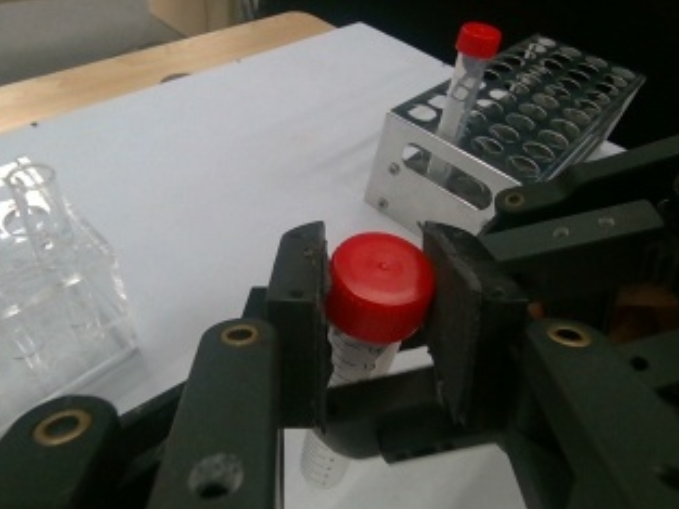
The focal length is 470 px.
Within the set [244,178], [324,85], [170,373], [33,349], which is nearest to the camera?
[33,349]

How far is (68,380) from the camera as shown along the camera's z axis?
0.216 m

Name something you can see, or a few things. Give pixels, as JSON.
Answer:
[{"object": "clear plastic tube", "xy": [365, 321]}]

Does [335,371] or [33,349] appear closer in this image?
[335,371]

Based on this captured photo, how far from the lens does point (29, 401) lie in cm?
20.7

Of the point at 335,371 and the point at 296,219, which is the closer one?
the point at 335,371

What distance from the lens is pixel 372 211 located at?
341mm

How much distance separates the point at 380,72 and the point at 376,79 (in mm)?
17

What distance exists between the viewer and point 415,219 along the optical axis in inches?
12.82

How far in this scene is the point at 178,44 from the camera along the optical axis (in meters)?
0.511

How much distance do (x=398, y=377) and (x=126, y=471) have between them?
5.0 cm

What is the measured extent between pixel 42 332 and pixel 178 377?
67 millimetres

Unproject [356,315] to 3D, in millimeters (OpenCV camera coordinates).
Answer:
(3, 12, 91)

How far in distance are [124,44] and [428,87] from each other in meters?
1.828

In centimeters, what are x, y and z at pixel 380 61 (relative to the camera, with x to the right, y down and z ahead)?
(4.4, -21.1, 51.5)

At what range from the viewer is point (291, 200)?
1.098ft

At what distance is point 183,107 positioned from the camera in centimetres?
39.2

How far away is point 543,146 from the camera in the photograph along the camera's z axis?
0.959 ft
